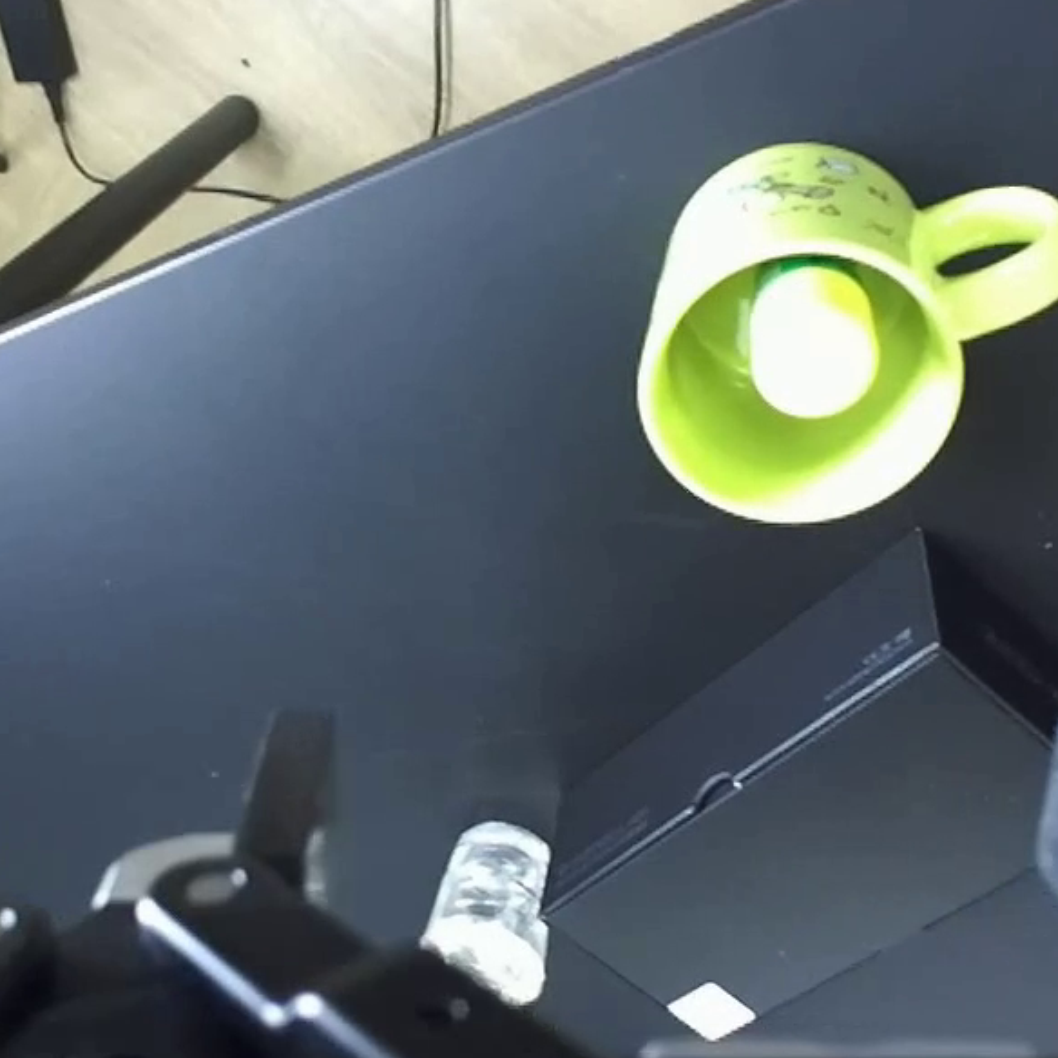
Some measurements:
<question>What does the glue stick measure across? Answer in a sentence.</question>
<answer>For the glue stick, the width is 1.3 inches.</answer>
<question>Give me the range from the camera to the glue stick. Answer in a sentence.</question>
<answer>The range from the camera to the glue stick is 13.2 inches.</answer>
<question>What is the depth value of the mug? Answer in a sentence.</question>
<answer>Seen from the camera, the mug lies at a depth of 14.6 inches.</answer>
